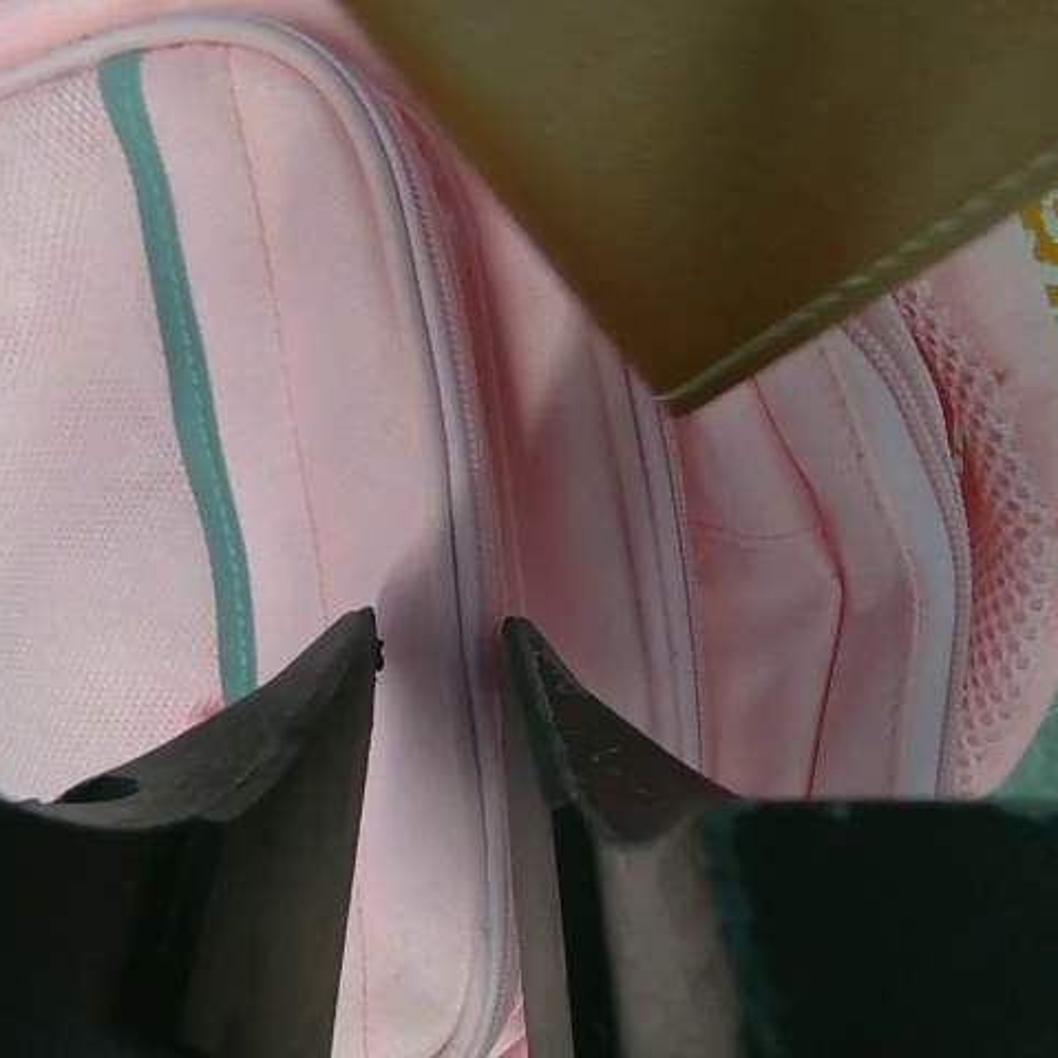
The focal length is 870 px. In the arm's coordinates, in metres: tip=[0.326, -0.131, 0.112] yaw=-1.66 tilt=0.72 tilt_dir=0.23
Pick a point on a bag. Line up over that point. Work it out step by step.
Bag: pixel (241, 378)
Going straight down, the gripper lands at: (442, 631)
Offset right in the image ≈ -0.044 m
Offset up in the image ≈ 0.043 m
Image right, in the arm's axes = (cos(yaw), sin(yaw)) = (cos(-1.66), sin(-1.66)) = (-0.089, -0.996)
Image up, in the arm's axes = (-sin(yaw), cos(yaw)) = (0.996, -0.089)
Move = offset right × image right + offset up × image up = -0.044 × (-0.089, -0.996) + 0.043 × (0.996, -0.089) = (0.047, 0.040) m
Goal = tip + move = (0.326, -0.131) + (0.047, 0.040) = (0.373, -0.091) m
Distance to move = √(0.047² + 0.040²) = 0.062 m
Already lined up (within 0.02 m)? 0.062 ≥ 0.02, so no
